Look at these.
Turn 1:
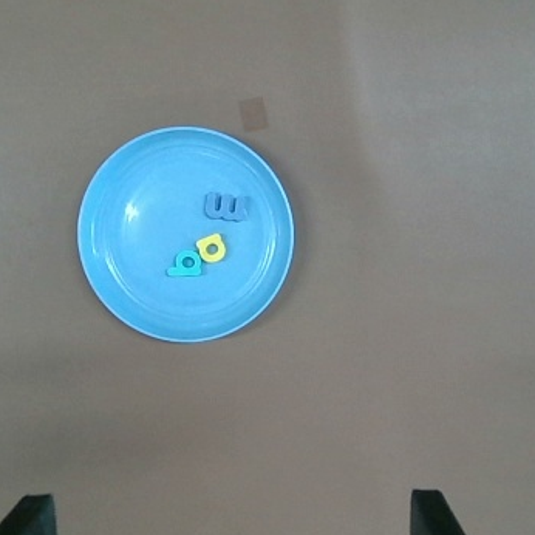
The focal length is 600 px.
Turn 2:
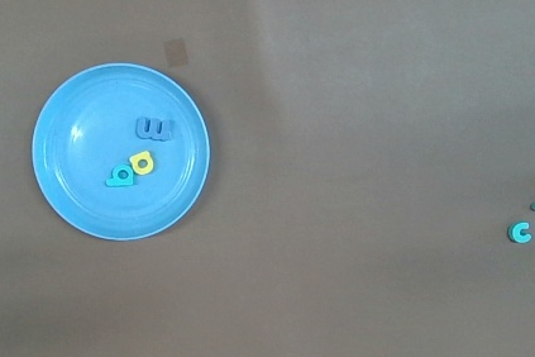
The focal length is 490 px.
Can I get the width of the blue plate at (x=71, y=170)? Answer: Approximately 7.9 inches
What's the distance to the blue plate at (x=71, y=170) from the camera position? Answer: Approximately 22.3 inches
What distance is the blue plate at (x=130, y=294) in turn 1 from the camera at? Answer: Approximately 22.4 inches
